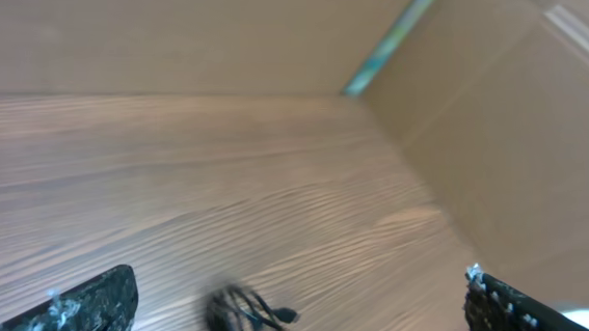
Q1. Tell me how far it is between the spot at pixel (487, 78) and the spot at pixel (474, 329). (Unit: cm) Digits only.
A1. 76

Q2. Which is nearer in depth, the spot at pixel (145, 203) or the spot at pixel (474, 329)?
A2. spot at pixel (474, 329)

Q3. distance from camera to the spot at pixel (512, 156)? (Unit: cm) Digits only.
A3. 69

